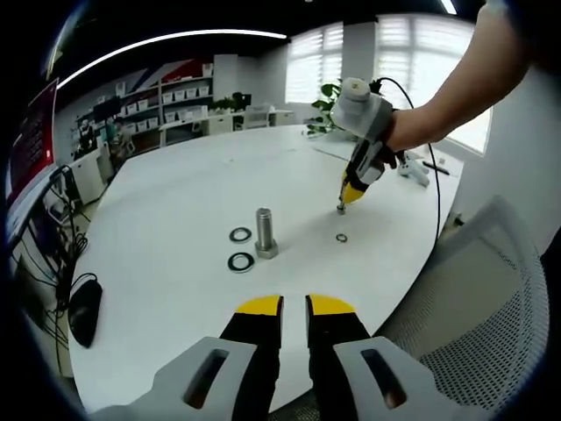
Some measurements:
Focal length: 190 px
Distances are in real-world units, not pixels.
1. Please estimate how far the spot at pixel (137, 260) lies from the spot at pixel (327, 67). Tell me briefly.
Close to 359.6 centimetres.
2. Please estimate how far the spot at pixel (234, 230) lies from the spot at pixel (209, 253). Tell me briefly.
Close to 6.1 centimetres.
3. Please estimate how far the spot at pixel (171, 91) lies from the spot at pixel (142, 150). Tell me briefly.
Close to 165.2 centimetres.
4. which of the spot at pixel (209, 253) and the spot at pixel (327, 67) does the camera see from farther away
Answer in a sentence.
My answer is the spot at pixel (327, 67).
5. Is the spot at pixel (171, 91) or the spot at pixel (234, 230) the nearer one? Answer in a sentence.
Pretty sure it's the spot at pixel (234, 230).
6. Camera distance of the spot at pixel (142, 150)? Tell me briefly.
Estimated at 331.4 centimetres.
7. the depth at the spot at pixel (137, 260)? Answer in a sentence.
The depth is 21.5 centimetres.
